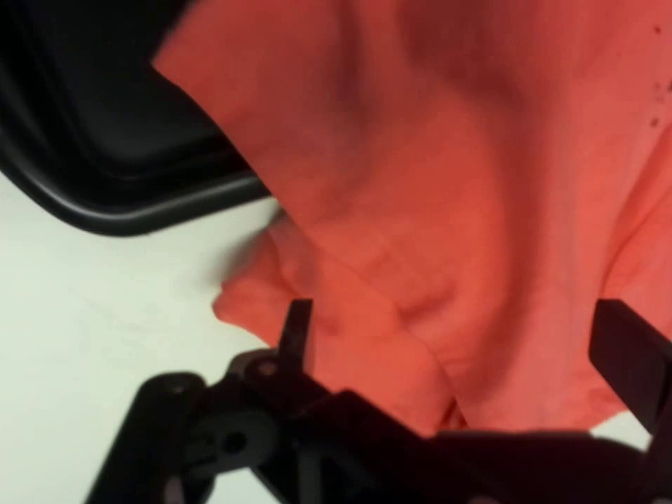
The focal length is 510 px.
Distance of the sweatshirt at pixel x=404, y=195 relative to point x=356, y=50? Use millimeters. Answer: 61
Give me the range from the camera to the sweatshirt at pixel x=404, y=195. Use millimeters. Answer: 215
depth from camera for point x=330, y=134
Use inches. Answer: 7.8
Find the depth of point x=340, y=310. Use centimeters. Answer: 24.0
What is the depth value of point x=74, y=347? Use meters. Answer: 0.260
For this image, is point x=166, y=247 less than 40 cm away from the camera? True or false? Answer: true
